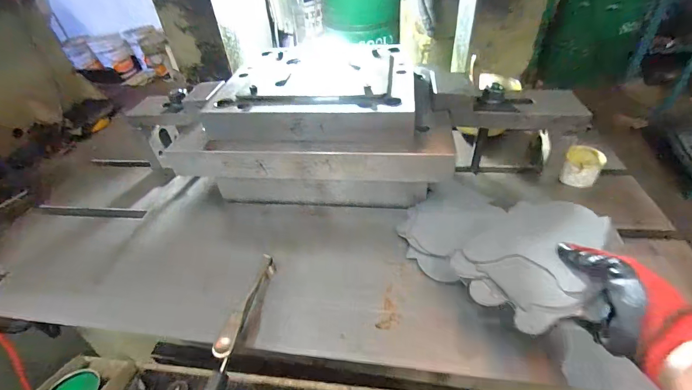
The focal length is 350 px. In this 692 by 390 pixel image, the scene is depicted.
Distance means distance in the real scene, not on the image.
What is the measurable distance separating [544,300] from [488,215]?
0.16 m

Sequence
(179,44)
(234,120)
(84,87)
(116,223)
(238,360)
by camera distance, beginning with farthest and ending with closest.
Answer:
1. (84,87)
2. (179,44)
3. (116,223)
4. (234,120)
5. (238,360)

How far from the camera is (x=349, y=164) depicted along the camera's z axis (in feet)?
1.66

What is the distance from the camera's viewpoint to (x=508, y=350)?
0.42m

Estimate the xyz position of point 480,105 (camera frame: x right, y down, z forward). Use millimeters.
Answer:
(225, -150, 580)

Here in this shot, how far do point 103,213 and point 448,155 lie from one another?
0.56 meters

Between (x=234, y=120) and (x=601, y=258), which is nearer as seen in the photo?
(x=601, y=258)

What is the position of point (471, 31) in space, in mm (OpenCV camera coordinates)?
(282, -369, 780)

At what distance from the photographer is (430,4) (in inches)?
49.81

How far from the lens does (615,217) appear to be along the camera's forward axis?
582 mm

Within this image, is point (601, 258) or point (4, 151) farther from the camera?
point (4, 151)

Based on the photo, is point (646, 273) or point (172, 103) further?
point (172, 103)

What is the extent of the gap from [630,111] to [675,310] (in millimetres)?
2629

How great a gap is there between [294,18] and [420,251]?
4.827ft

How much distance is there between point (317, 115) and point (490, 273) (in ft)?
0.98

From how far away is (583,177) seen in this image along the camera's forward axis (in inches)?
23.85

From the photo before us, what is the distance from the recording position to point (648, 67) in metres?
2.16

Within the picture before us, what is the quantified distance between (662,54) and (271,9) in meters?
2.30

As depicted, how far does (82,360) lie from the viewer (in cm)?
51.9

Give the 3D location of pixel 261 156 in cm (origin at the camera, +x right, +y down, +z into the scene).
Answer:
(-12.6, -5.8, 51.8)

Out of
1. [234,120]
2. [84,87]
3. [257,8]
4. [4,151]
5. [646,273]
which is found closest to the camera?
[646,273]

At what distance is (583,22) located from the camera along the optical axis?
2.25 m

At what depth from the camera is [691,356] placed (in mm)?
252
